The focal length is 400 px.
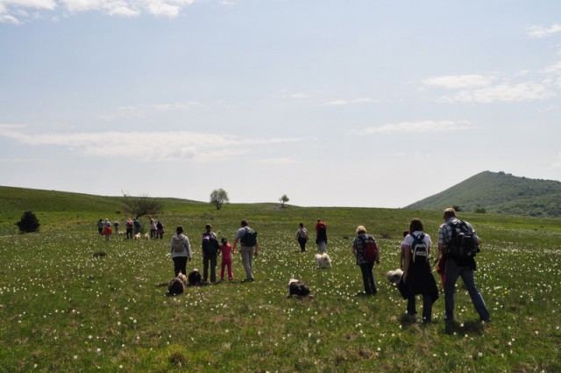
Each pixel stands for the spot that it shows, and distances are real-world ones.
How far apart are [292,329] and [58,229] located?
198ft

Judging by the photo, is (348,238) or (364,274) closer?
(364,274)

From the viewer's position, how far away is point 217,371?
27.7 feet

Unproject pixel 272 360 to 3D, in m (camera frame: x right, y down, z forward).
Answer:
(-0.19, 3.90, 9.02)

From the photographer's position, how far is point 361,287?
17.2 meters

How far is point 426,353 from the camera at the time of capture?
8.90 meters

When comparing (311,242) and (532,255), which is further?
(311,242)

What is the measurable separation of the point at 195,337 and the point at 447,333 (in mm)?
6520

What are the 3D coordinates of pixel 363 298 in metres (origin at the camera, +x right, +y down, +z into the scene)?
(3.05, 4.13, 14.77)

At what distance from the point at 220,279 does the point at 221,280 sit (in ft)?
1.49

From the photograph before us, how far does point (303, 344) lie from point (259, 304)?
4.68 m

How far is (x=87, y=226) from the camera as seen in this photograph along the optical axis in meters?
63.2

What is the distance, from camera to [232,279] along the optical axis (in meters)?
19.5

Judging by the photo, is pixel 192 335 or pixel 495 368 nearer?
pixel 495 368

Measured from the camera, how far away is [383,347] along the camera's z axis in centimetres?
945

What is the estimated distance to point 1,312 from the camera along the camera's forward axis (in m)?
13.3

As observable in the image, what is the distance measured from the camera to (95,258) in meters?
26.7

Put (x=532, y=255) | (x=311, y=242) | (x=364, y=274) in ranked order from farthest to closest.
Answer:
(x=311, y=242), (x=532, y=255), (x=364, y=274)

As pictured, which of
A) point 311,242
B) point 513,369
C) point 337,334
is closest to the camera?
point 513,369

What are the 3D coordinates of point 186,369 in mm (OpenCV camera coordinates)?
(-1986, 3860, 8461)

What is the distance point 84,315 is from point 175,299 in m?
3.11

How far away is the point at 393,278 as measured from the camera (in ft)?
56.5

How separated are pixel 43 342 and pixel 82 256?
18.8 m
